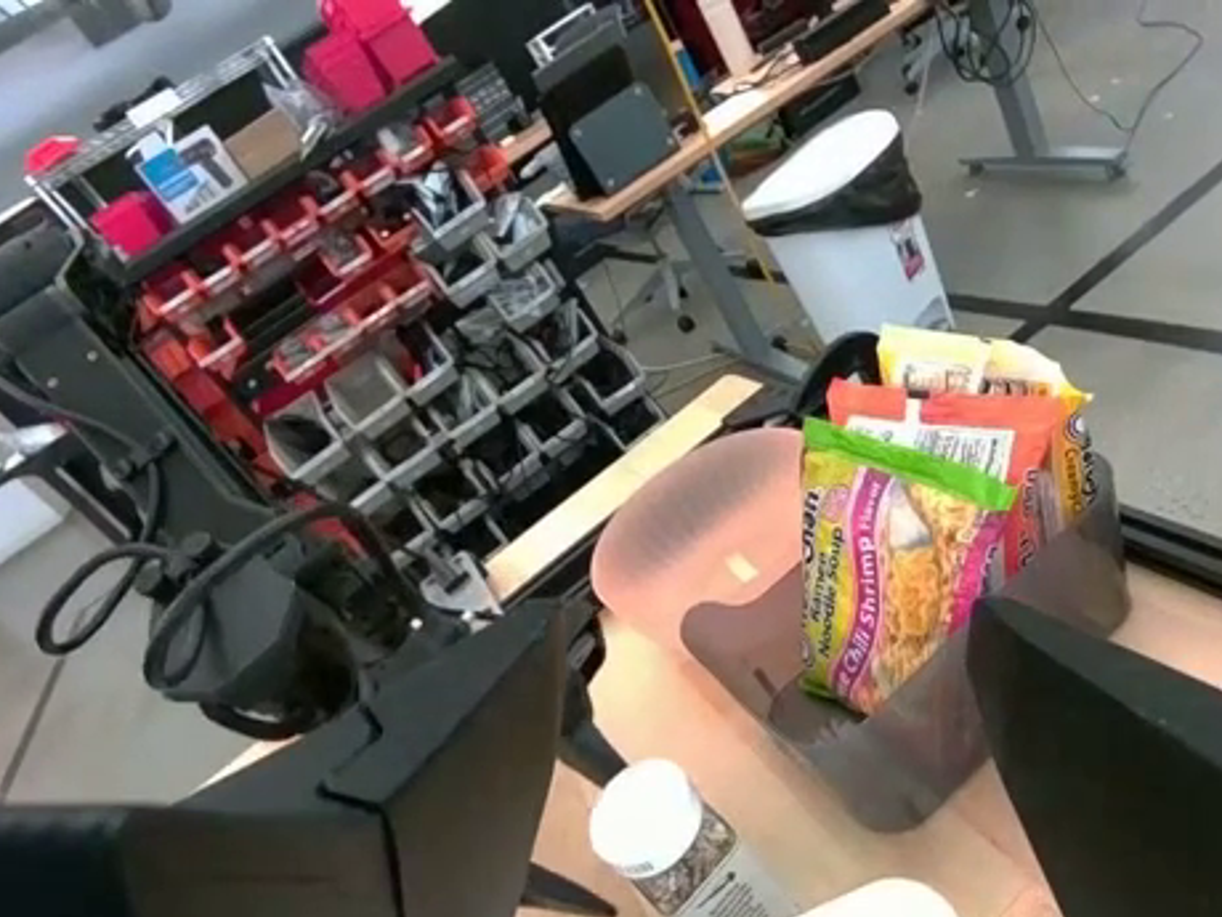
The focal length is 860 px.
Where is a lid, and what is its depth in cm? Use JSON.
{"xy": [856, 136], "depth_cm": 212.0}
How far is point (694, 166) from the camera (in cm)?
212.6
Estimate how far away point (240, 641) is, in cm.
34.5
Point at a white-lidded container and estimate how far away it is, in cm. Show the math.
Position in the image: (832, 208)
Opposite edges: (777, 257), (919, 215)
Size in the image = √((919 − 777)² + (257 − 215)²) = 148 px
Real size ≈ 37.4 cm
Depth = focal length × real size ÷ size in the image = 860 × 37.4 ÷ 148 = 217.3 cm
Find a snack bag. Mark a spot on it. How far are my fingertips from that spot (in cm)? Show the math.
Where the fingertips would meet: pixel (764, 630), depth ≈ 10.9 cm
Snack bag: pixel (899, 506), depth ≈ 39.0 cm
Ahead = object depth − fingertip depth = 39.0 − 10.9 = 28.1 cm
Right of the fingertips ≈ 8.9 cm
Down from the fingertips ≈ -0.8 cm
Straight-line distance = √(ahead² + right² + down²) = √(28.1² + 8.9² + (-0.8)²) = 29.5 cm
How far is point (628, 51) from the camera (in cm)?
208.5
